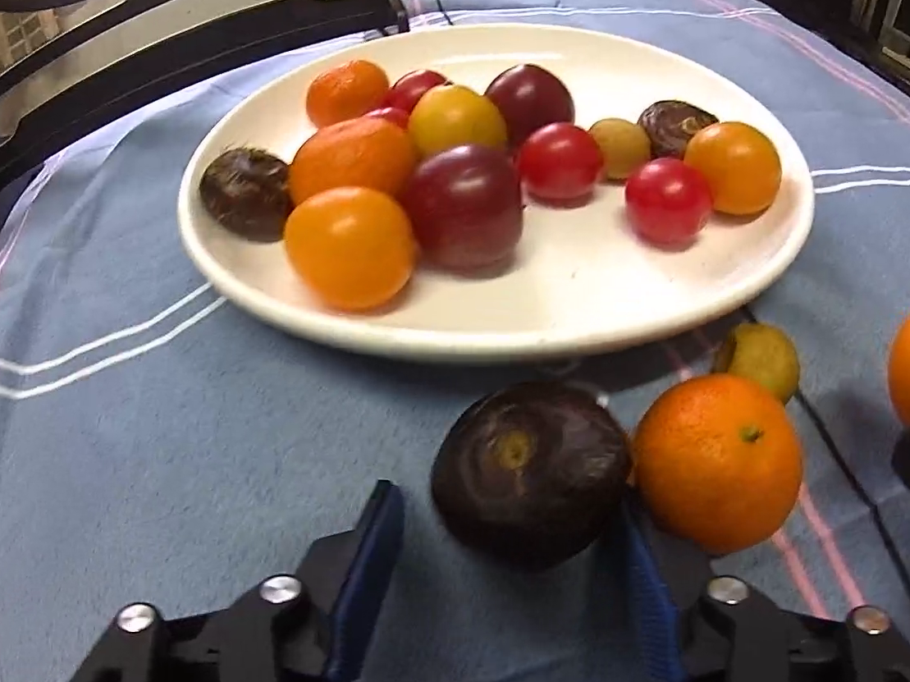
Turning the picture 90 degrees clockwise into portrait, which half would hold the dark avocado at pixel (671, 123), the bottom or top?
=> bottom
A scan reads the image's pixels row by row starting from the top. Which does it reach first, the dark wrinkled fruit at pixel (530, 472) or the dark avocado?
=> the dark avocado
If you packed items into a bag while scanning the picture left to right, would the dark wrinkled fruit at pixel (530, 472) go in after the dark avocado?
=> no
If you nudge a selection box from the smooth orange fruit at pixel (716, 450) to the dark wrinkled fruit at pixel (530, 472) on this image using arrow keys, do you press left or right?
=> left
